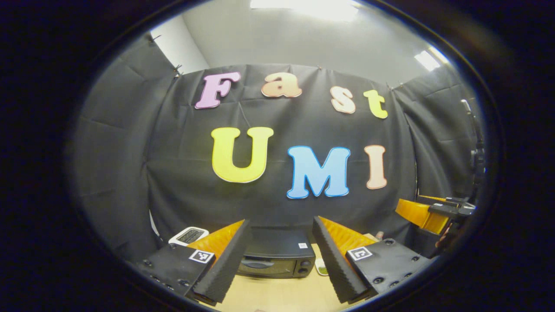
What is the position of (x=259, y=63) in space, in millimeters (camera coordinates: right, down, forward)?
(-133, -813, 799)

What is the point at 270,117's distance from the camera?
736 mm

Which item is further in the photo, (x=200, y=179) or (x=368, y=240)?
(x=200, y=179)

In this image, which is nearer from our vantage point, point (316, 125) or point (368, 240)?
point (368, 240)

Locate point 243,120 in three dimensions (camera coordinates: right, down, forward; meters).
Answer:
(-0.194, -0.246, 0.730)

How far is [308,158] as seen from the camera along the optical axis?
700mm

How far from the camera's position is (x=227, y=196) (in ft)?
2.245

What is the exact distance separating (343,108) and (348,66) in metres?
0.598

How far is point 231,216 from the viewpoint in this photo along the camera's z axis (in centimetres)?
68.5

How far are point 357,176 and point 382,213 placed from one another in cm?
43.8

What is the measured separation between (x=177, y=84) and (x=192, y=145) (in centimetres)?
63.6

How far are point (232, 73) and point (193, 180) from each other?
84.9cm

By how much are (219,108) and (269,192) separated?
62.6cm

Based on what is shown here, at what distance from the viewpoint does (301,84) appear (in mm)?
749

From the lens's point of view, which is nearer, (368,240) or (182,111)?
(368,240)

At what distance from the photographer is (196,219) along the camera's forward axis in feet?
2.244

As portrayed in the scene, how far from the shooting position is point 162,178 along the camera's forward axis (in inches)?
25.80

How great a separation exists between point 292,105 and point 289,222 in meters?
0.723

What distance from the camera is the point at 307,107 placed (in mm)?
738

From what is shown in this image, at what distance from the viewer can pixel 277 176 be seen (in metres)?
0.699

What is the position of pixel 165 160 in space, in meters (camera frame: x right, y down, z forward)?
(-0.704, 0.011, 0.659)
